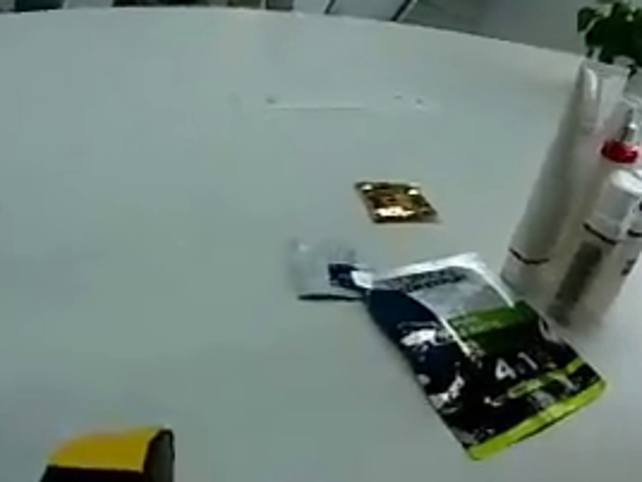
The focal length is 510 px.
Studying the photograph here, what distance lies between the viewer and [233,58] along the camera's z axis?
0.753 meters

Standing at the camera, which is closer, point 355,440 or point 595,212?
point 355,440

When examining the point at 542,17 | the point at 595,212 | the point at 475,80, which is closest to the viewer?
the point at 595,212

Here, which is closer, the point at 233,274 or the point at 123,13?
the point at 233,274

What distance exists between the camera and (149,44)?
76.6 centimetres

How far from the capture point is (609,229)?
0.299 m

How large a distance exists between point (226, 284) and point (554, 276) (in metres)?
0.241

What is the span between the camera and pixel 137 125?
0.516 metres

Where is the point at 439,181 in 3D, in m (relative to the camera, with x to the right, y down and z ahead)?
(0.123, -0.063, 0.519)

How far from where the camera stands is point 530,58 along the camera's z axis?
4.100 ft

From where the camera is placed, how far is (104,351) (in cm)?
27.8

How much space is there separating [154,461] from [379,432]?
0.608 feet

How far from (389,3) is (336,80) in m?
0.868

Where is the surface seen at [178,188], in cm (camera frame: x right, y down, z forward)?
(-12.7, -4.4, 43.2)

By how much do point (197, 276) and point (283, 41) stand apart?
666 mm

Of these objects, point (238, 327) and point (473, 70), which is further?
point (473, 70)

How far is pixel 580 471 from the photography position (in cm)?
24.2

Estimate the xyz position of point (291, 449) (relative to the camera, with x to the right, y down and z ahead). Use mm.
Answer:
(-20, 106, 247)

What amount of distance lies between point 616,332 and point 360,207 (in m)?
0.245

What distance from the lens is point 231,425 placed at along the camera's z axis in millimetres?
254

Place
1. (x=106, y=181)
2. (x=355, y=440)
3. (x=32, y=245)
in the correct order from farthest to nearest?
(x=106, y=181)
(x=32, y=245)
(x=355, y=440)

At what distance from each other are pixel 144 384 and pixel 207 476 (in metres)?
0.066

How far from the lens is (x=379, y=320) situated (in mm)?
333
